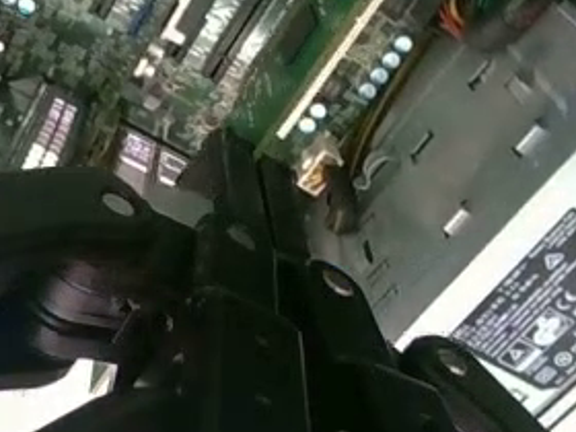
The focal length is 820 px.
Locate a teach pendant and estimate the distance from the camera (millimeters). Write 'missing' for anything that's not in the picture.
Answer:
missing
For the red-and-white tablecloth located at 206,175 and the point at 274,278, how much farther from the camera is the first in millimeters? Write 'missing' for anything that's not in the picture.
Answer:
missing
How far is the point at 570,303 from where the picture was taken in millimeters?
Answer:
294 millimetres
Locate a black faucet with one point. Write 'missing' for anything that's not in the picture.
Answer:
missing
